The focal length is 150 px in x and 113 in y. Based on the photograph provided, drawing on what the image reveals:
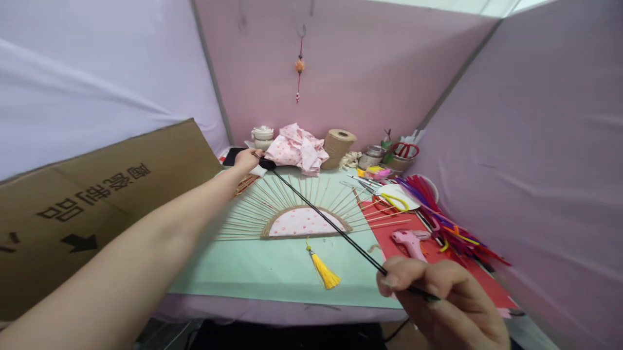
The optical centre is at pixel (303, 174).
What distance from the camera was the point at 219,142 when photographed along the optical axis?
0.600m

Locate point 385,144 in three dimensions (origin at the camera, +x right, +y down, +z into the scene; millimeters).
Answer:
(297, -145, 555)

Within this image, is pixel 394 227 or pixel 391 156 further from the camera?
pixel 391 156

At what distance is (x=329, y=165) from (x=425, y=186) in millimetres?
339

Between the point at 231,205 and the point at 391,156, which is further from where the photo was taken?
the point at 391,156

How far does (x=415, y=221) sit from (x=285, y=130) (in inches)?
22.63

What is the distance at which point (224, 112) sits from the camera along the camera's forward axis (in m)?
0.598

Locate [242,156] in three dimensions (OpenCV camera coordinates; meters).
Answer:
(-0.159, -0.062, 0.400)

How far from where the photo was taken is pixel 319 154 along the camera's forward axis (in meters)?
0.563

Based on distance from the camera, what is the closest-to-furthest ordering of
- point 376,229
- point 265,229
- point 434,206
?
point 265,229
point 376,229
point 434,206

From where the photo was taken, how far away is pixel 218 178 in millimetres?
324

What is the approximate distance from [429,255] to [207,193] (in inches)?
20.56

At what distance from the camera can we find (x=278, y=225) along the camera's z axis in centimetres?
37.0

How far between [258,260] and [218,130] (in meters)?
0.579

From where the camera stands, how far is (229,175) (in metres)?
0.342

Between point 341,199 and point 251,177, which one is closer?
point 341,199

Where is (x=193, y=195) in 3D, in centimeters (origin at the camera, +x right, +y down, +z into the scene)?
(-20.1, 5.0, 27.9)

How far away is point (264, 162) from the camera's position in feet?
1.929

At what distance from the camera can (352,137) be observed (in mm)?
554

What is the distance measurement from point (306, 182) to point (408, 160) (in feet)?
1.341

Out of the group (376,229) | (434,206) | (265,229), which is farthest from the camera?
(434,206)

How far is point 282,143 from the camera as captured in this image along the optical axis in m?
0.555

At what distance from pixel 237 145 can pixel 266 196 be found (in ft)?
1.232
